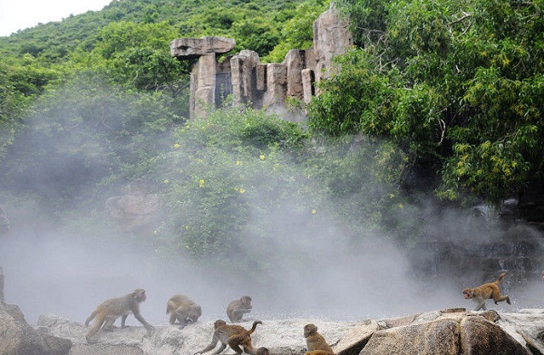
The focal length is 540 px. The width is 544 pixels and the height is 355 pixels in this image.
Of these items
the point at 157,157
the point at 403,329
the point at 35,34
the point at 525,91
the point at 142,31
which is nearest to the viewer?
the point at 403,329

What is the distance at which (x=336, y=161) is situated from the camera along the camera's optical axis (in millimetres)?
14227

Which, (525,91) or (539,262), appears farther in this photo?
(539,262)

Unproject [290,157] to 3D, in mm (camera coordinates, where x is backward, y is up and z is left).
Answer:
(-16062, 604, -550)

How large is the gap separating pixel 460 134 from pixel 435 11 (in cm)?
265

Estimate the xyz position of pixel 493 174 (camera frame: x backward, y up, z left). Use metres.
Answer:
(-10.27, 0.06, -4.20)

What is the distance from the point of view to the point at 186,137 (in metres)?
17.4

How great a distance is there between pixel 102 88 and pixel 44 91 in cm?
332

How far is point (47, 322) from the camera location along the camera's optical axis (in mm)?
9352

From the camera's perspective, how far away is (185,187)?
48.3 ft

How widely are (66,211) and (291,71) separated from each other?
979 cm

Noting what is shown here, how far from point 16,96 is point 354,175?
1243 cm

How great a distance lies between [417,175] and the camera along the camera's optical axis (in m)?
14.5

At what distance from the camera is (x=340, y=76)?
13.4 meters

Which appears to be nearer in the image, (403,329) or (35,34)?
(403,329)

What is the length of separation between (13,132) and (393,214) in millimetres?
11176

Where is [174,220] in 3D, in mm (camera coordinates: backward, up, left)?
(-14570, -1157, 2618)

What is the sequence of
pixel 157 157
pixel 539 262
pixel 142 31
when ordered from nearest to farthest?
1. pixel 539 262
2. pixel 157 157
3. pixel 142 31

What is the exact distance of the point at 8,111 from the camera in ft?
51.6

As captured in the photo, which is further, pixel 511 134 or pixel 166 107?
pixel 166 107

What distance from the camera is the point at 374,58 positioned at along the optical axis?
48.0 ft

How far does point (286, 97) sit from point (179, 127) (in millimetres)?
4236

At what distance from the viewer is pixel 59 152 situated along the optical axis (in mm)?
19359
